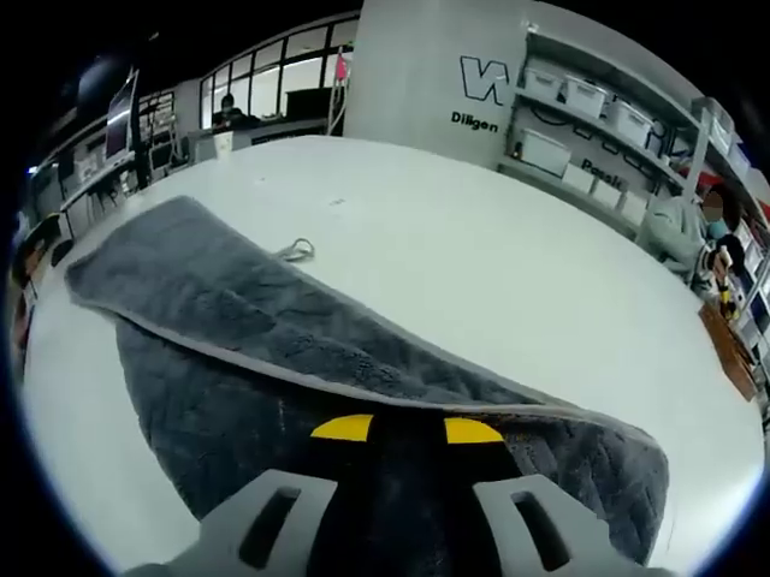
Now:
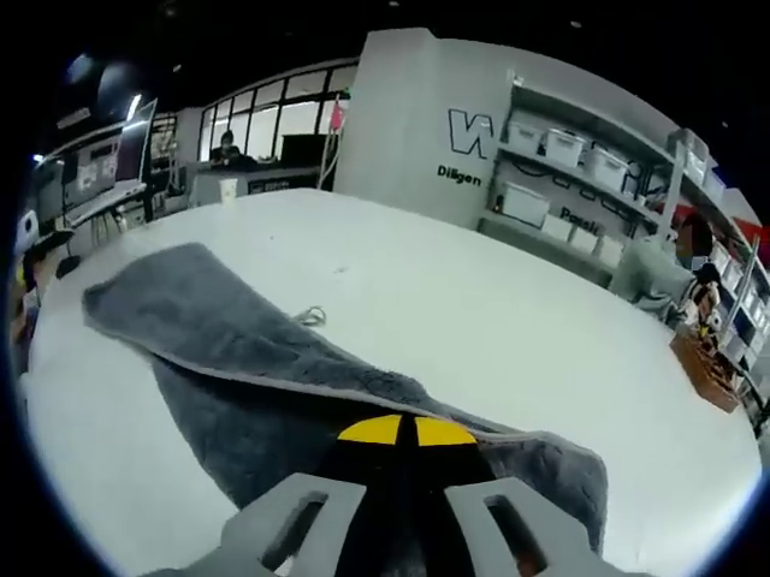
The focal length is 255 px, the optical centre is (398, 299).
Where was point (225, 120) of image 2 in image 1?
[225, 87]
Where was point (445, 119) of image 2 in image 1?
[457, 66]
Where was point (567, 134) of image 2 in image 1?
[587, 83]
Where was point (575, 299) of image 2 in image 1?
[607, 248]
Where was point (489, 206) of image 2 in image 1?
[507, 152]
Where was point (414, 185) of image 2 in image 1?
[427, 132]
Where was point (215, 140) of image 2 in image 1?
[216, 106]
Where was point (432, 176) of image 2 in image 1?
[446, 122]
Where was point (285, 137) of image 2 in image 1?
[289, 94]
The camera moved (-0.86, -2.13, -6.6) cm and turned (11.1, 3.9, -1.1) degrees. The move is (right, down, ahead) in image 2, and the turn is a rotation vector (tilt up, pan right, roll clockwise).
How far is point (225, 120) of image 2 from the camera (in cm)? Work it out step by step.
Match in image 1: (225, 87)
Lens distortion: too large to triangulate
Depth by eye ≈ 373.5 cm
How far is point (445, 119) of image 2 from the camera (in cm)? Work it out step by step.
Match in image 1: (457, 66)
Lens distortion: too large to triangulate
Depth by eye ≈ 204.7 cm
